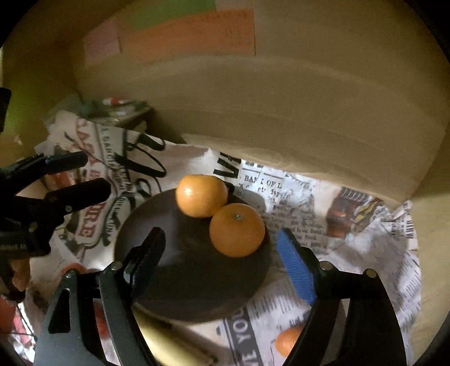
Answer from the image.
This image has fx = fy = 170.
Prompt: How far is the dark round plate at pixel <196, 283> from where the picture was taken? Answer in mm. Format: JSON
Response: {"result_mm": 174}

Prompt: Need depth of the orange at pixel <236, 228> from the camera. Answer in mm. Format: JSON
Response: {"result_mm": 178}

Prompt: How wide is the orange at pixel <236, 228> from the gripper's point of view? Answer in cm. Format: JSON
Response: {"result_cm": 6.2}

